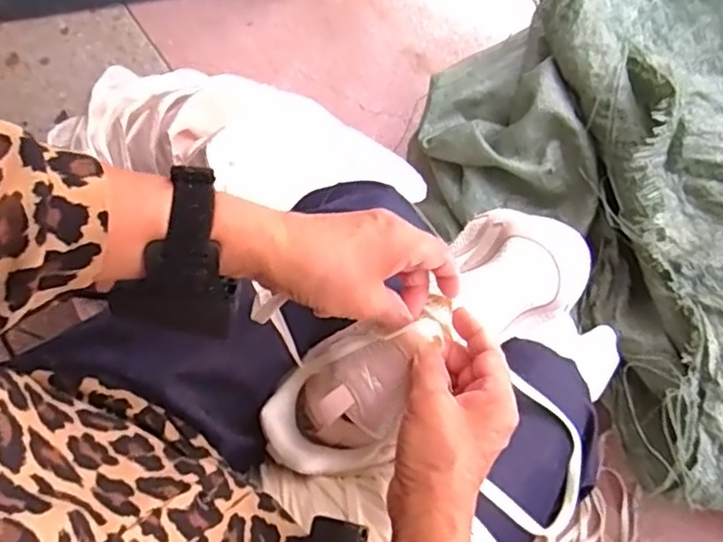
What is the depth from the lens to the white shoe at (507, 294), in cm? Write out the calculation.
Edges: (276, 461), (568, 225)
Physical size across the view ≈ 26.0 cm
Size in pixels = √((568 - 276)² + (461 - 225)²) = 375 px
Focal length ≈ 650 px
Depth = focal length × physical size / size in pixels = 650 × 26.0 / 375 = 45.1 cm
